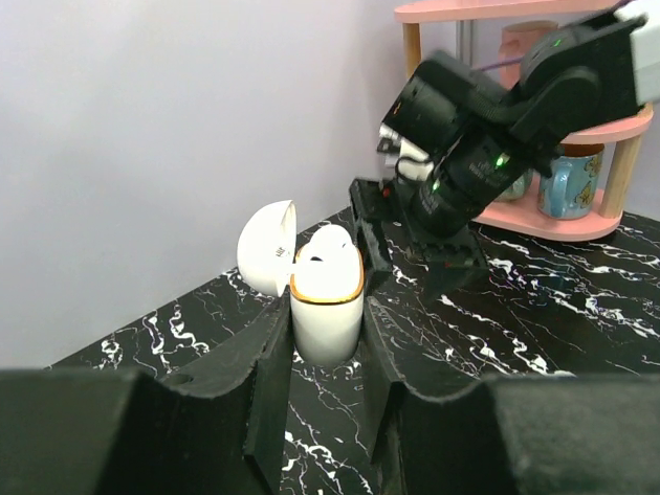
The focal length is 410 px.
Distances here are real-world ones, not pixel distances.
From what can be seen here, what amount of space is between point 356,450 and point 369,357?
0.403 meters

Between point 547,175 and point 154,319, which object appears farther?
point 154,319

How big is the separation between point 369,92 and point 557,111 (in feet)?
1.966

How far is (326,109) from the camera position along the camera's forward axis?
771mm

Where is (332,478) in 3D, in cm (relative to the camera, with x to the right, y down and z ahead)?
(0.3, 24.8, 43.2)

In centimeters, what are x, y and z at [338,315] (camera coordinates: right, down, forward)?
(0.3, 2.0, 11.7)

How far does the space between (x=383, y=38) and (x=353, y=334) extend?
0.795m

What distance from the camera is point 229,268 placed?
78.2cm

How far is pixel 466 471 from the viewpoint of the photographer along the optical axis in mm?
41

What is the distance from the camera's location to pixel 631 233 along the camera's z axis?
26.45 inches

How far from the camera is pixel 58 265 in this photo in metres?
0.599

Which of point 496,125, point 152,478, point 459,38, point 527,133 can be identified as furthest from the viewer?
point 459,38

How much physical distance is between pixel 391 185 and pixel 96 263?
0.488 meters

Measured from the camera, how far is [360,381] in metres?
0.527

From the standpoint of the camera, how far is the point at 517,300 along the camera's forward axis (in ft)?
1.948

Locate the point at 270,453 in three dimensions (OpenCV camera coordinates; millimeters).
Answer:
(-12, 44, 85)

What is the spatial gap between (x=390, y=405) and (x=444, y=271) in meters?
0.368

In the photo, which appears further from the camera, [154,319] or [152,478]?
[154,319]

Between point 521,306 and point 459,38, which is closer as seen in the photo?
point 521,306

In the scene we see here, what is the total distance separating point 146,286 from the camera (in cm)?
69.4

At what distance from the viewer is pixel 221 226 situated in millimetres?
737

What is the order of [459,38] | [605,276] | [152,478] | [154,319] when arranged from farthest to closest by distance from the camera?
1. [459,38]
2. [154,319]
3. [605,276]
4. [152,478]

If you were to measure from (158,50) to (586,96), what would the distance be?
0.540 meters
